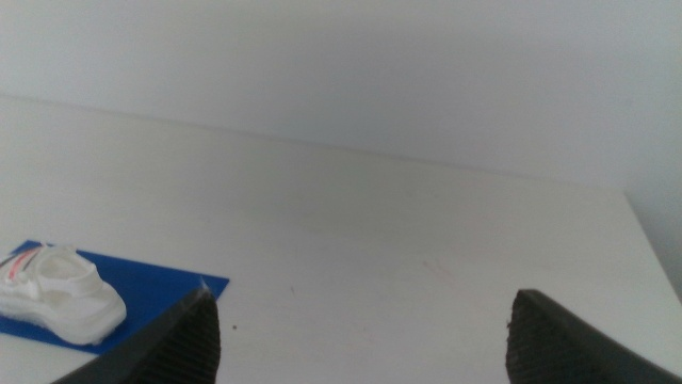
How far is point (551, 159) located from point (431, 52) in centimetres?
20.9

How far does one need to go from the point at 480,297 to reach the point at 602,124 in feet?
0.999

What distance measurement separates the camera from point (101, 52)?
0.679 m

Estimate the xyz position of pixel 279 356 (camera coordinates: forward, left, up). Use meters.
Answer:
(0.355, 0.045, -0.121)

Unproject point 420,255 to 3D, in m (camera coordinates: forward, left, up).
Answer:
(0.478, -0.079, -0.064)

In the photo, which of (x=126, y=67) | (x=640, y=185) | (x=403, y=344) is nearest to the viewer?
(x=403, y=344)

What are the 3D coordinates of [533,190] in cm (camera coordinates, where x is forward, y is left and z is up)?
(61.5, -24.4, 0.1)

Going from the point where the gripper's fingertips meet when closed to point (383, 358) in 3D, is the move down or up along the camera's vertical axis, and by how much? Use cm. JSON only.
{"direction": "down", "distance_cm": 9.4}

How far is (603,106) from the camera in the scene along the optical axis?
579mm

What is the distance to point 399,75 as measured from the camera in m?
0.610

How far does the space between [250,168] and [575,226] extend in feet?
1.265

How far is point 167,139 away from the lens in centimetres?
62.7

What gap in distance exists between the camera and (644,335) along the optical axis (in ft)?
1.344

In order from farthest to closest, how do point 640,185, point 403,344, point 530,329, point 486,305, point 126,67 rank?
1. point 126,67
2. point 640,185
3. point 486,305
4. point 403,344
5. point 530,329

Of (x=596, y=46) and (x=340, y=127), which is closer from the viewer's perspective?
(x=596, y=46)

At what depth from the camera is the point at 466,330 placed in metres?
0.398

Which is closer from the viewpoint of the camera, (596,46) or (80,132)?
(596,46)

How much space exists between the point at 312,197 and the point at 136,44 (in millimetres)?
341

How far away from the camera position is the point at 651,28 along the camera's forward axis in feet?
1.740

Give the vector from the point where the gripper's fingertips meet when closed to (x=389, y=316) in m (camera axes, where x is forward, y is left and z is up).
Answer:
(0.284, -0.034, -0.073)

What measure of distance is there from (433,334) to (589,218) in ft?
0.966

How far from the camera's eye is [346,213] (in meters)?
0.530

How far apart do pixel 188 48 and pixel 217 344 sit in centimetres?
61.1

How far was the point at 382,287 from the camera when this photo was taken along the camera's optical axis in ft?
1.415

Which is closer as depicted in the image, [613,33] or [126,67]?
[613,33]

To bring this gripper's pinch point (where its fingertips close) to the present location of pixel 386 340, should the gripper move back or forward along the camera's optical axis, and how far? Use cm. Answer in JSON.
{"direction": "forward", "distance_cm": 26.0}

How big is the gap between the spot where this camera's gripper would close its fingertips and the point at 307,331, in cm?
27.3
